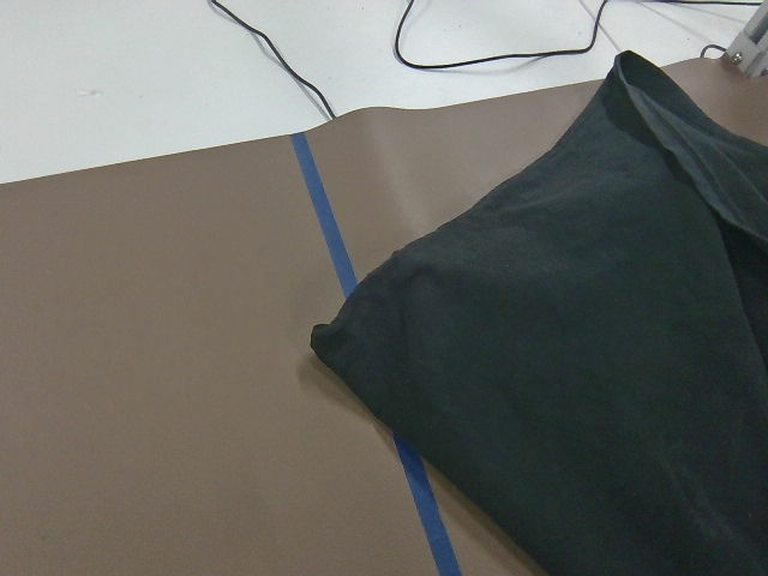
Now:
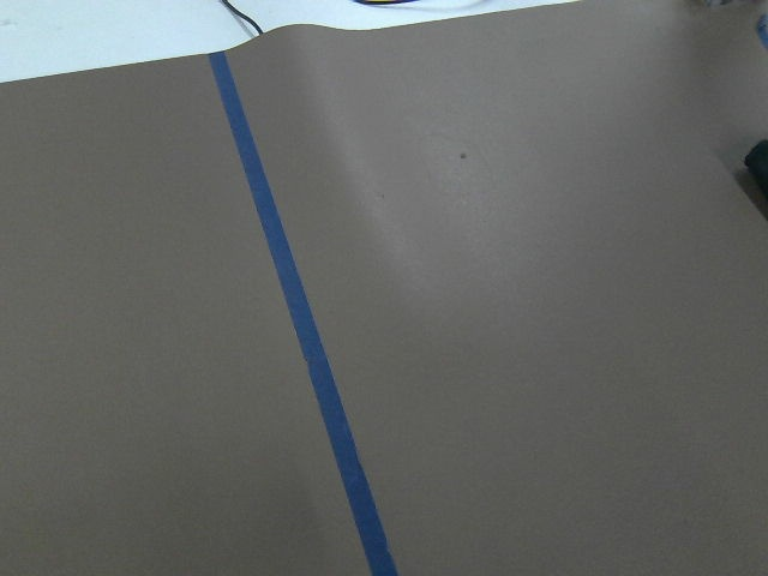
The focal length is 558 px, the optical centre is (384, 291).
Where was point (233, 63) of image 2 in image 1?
[312, 141]
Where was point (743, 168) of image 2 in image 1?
out of view
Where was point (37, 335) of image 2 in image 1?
[153, 394]
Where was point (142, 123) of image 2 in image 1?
[235, 199]
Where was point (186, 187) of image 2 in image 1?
[276, 259]
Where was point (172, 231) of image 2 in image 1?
[265, 299]
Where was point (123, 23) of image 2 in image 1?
[198, 91]
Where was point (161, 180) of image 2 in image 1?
[254, 252]
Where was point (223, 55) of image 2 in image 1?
[304, 136]
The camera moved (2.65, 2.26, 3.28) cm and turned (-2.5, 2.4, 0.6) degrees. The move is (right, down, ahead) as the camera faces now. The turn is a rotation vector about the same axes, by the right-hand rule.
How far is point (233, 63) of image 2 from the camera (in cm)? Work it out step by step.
In image 1: (312, 141)
Lens distortion: small
Without the rotation = (312, 141) rotated by (2.5, -2.4, -0.6) degrees = (285, 114)
Disparity in x = 285 - 233 = 52 px
Pixels from centre = 285 - 384 = -99 px
Depth = (focal length × move right - pixels from centre × move ahead) / disparity = (558 × 2.65 - (-99) × 3.28) / 52 = (1478.7 - (-324.72)) / 52 = 1803.42 / 52 = 34.7 cm
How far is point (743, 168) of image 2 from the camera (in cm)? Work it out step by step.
In image 1: out of view, so can't triangulate
Estimated depth ≈ 35.4 cm
